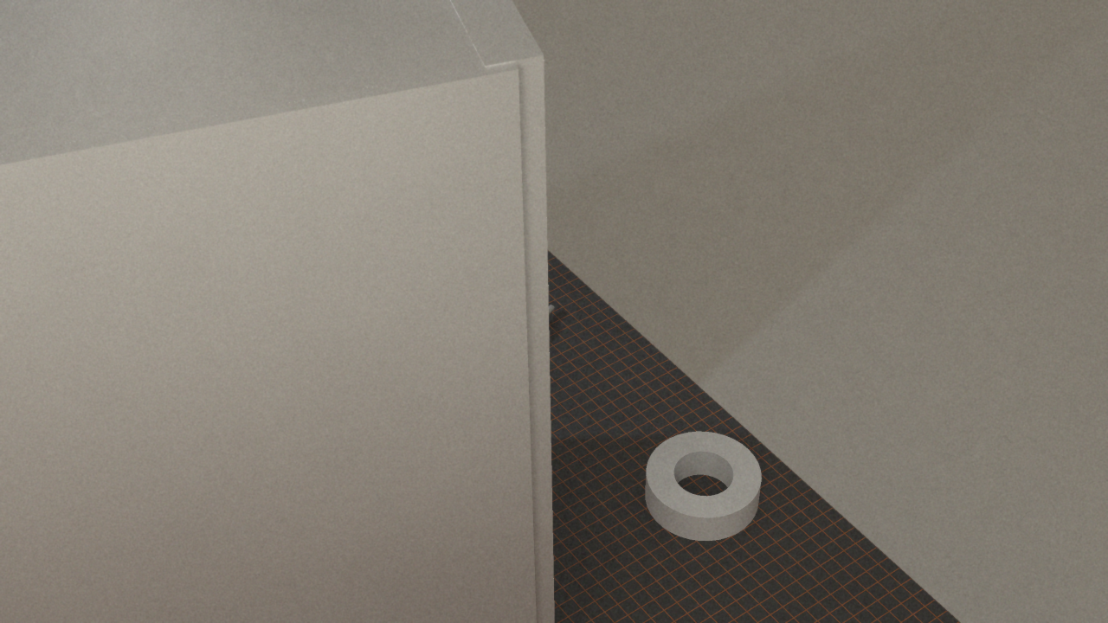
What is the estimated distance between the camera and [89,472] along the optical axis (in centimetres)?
42.5

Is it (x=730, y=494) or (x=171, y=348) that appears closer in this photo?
(x=171, y=348)

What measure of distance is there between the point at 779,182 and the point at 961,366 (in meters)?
0.508

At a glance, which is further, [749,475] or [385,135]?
[749,475]

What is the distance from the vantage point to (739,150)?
8.692ft

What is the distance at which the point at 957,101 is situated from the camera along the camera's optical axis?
275.5cm

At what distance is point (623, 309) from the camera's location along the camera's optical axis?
7.689 feet

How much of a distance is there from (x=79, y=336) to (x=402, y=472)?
115mm

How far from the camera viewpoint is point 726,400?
2194mm

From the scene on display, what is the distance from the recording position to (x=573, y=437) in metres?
0.853

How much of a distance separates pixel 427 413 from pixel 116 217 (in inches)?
4.67

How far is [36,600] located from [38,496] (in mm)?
45

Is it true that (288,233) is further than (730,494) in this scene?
No

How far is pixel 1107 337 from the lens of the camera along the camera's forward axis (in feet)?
7.489

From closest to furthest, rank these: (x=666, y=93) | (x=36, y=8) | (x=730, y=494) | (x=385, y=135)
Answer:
(x=385, y=135) < (x=36, y=8) < (x=730, y=494) < (x=666, y=93)

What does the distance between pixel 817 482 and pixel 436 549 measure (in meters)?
1.639

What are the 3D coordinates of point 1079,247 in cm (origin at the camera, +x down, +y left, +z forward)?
(-10.4, -85.5, 244.1)

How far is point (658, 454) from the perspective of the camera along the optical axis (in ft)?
2.678

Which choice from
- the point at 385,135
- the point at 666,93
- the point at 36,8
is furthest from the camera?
the point at 666,93

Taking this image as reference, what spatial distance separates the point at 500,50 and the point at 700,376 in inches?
73.47

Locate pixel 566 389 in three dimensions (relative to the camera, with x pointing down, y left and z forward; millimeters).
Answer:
(46, -7, 881)

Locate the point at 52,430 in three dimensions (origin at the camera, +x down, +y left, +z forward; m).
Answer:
(0.033, 0.137, 0.410)

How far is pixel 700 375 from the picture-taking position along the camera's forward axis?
2.232 m
